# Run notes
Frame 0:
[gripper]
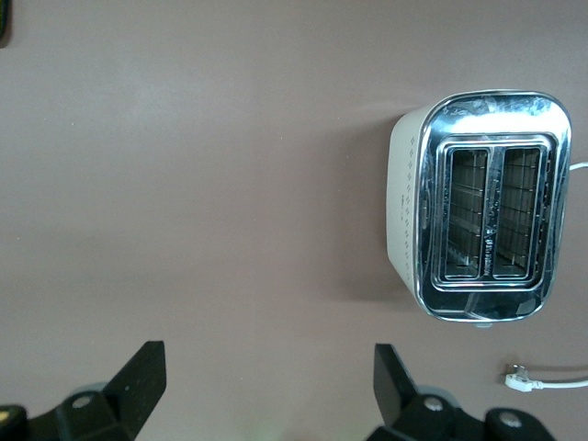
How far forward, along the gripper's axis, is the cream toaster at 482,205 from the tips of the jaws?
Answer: 227 mm
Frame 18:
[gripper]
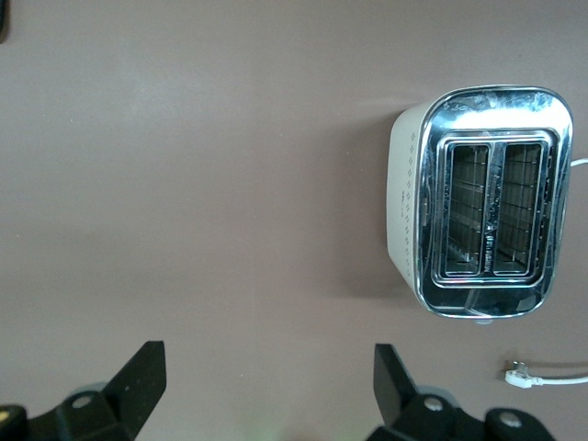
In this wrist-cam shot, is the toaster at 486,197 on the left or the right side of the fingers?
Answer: right
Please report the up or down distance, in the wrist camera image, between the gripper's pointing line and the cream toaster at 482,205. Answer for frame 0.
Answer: 51 mm up
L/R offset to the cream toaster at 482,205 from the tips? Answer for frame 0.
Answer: 216 mm right
